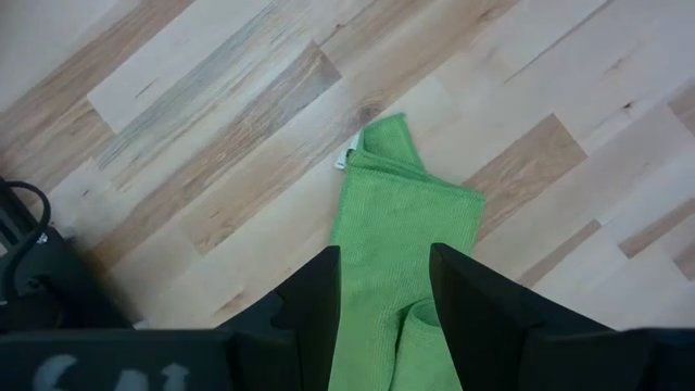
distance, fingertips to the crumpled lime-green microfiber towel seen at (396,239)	17 cm.
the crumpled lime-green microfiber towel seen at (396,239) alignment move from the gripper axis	Right: 3 cm, down: 7 cm.
